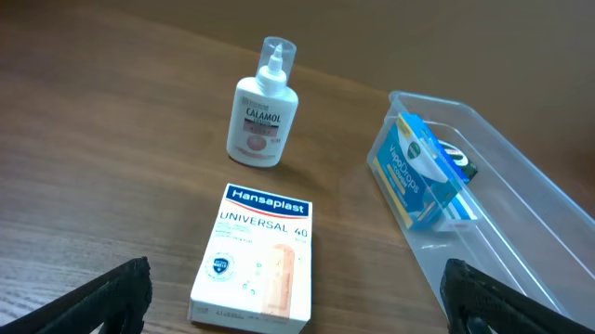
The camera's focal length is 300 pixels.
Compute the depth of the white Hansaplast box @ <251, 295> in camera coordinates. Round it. 8 inches
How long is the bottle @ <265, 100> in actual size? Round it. 5 inches
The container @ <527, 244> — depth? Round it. 12 inches
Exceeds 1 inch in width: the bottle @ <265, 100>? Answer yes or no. yes
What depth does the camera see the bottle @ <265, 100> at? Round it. 11 inches
